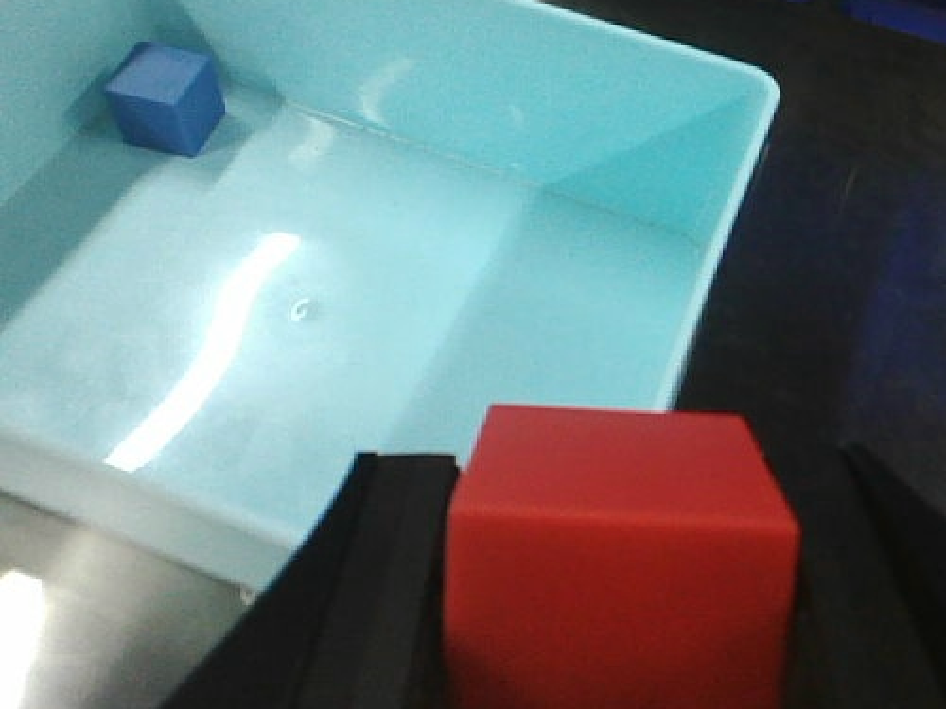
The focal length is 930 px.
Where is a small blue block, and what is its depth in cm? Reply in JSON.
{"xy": [165, 99], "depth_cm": 41.7}
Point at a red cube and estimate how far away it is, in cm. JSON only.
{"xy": [625, 543], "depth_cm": 9.1}
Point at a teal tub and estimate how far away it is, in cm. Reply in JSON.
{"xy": [460, 199], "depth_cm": 44.5}
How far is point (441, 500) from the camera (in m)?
0.10
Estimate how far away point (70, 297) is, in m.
0.39
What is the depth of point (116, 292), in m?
0.39
